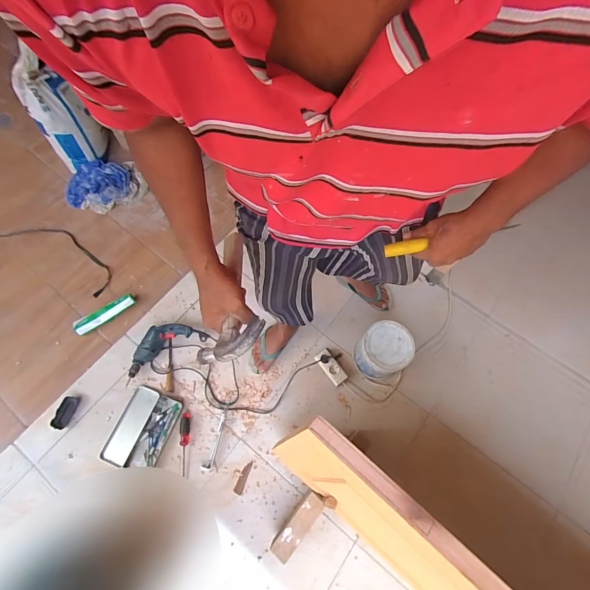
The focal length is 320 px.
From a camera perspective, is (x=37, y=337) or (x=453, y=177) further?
(x=37, y=337)

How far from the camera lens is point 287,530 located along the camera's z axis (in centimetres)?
96.9

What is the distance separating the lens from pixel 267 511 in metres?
1.08

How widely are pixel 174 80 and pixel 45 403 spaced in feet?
4.72

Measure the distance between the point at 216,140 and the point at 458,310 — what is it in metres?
1.33

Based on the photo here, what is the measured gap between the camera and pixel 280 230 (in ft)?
2.02

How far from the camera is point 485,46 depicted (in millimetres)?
187

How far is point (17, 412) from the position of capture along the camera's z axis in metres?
1.25

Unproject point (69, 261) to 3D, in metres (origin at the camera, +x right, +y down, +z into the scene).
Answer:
(-1.001, -0.151, 1.437)

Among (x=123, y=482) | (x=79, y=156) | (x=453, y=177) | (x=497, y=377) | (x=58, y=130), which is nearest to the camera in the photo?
(x=453, y=177)

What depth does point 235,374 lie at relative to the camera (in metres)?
1.24

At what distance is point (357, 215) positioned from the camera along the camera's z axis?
41.5 centimetres

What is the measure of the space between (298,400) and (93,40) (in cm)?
114.7

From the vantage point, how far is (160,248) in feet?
4.84

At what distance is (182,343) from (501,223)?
1147mm

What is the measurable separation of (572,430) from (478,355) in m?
0.41

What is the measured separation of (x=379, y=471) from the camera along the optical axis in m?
0.55

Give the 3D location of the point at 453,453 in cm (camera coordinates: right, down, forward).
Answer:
(57.2, 57.2, 116.5)

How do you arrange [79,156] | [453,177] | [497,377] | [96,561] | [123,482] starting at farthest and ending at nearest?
[79,156] → [497,377] → [123,482] → [96,561] → [453,177]

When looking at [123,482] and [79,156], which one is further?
[79,156]

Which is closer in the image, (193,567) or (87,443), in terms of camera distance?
(193,567)

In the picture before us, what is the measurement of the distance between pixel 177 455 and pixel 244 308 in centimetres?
87.6

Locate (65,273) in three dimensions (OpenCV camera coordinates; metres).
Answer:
(-1.006, -0.093, 1.418)
